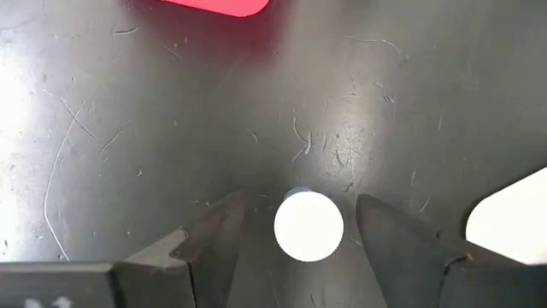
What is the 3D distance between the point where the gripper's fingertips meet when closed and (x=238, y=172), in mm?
69

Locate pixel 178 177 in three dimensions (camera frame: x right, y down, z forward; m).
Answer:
(-0.060, 0.013, 0.171)

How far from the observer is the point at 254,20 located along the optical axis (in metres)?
0.171

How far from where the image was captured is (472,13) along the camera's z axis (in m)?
0.165

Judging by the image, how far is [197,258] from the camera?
60mm

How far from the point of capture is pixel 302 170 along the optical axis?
167 mm

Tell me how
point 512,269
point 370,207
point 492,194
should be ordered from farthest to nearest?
point 492,194, point 370,207, point 512,269

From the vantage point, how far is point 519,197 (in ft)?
0.522

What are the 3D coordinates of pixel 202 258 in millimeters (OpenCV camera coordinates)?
(-17, 23, 63)

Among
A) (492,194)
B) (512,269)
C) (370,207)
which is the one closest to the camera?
(512,269)

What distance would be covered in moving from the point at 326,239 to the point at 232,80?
0.111m

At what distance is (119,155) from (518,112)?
0.800 feet

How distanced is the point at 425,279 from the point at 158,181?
0.499 ft

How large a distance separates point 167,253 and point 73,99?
166mm

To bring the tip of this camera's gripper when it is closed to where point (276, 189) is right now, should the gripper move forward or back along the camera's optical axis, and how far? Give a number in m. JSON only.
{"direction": "forward", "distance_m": 0.058}

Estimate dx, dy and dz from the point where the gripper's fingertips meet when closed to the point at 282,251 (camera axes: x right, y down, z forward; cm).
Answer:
(-0.6, 3.9, 5.8)

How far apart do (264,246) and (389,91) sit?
0.120 meters

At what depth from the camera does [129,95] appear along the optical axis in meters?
0.173

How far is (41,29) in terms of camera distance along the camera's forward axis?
0.177 metres

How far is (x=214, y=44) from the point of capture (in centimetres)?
17.1

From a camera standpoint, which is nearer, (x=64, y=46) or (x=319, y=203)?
(x=319, y=203)

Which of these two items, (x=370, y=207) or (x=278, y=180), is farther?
(x=278, y=180)

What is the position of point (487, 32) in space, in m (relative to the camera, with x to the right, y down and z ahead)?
(0.127, -0.075, 0.164)

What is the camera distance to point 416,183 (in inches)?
6.46

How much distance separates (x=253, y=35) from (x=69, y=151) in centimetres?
13.7

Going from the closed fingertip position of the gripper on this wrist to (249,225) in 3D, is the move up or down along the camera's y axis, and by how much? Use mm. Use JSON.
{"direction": "down", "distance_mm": 23}

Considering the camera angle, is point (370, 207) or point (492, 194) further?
point (492, 194)
